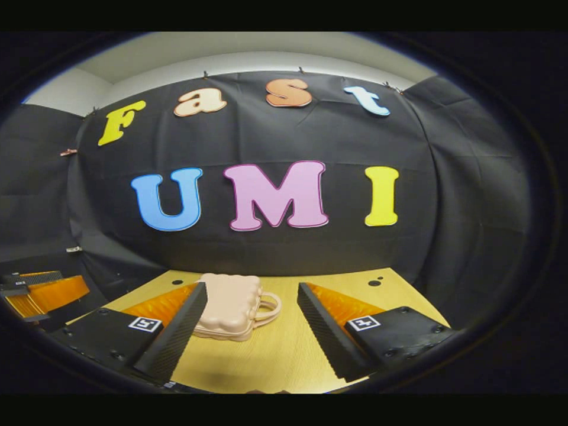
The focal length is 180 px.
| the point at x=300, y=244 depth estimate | 639 millimetres |
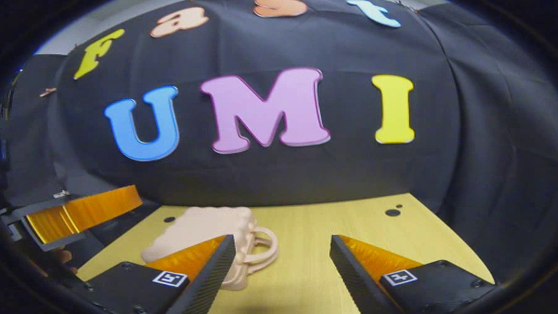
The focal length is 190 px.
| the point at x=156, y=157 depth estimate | 539 millimetres |
